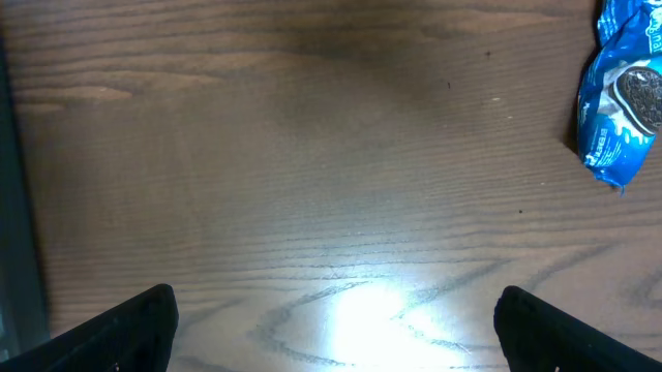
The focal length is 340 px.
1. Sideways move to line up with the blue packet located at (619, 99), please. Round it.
8 inches to the right
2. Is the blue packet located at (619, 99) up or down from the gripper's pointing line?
Up
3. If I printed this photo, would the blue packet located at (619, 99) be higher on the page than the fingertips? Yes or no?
Yes
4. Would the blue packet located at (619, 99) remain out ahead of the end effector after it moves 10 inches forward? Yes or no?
No
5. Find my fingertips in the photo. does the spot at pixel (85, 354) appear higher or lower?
Lower
